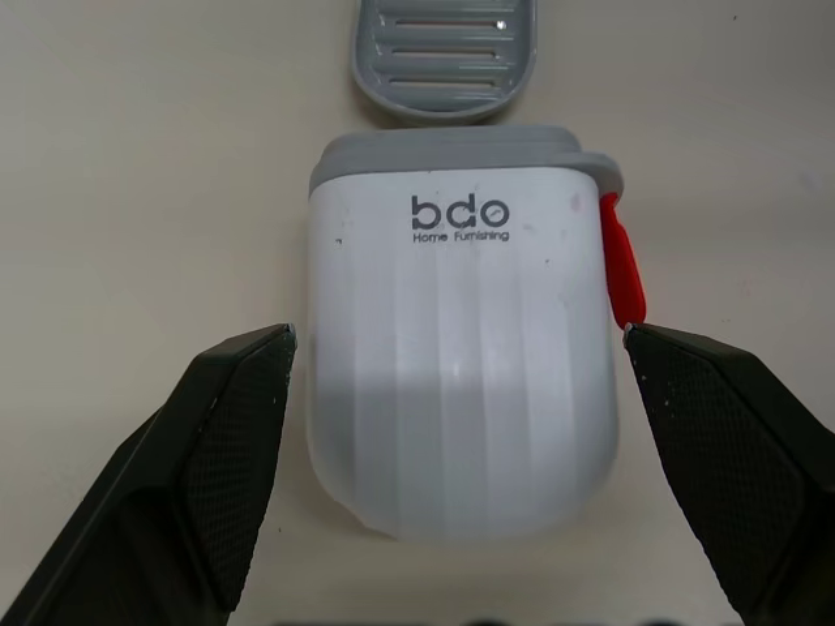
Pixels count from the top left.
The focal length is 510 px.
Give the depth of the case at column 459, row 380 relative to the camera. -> about 3.7 in
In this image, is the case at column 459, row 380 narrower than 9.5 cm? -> yes
